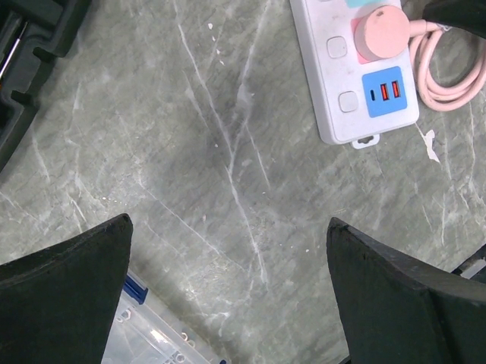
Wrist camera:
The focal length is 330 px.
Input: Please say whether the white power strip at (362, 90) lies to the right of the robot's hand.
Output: Yep.
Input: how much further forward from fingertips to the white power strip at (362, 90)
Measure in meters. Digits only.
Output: 0.137
